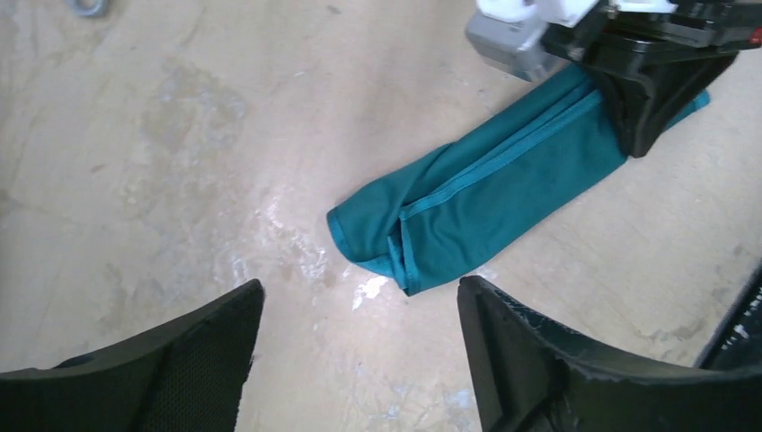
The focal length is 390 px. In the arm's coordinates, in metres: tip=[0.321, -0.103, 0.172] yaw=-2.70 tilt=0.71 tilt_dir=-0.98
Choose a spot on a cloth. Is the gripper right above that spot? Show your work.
Cloth: pixel (432, 218)
Spot straight below the gripper: (400, 228)
Error right in the picture ~ 0.024 m
Error up in the picture ~ 0.007 m
Picture right, in the arm's axes = (cos(yaw), sin(yaw)) = (cos(-2.70), sin(-2.70)) = (-0.904, -0.427)
Picture up, in the arm's axes = (-sin(yaw), cos(yaw)) = (0.427, -0.904)
Move = error right * picture right + error up * picture up = 0.024 * (-0.904, -0.427) + 0.007 * (0.427, -0.904) = (-0.019, -0.017) m
Target = tip + move = (0.321, -0.103) + (-0.019, -0.017) = (0.302, -0.120) m
Length of the move = sqrt((-0.019)**2 + (-0.017)**2) = 0.025 m
Lined up (within 0.02 m)? 0.025 >= 0.02, so no
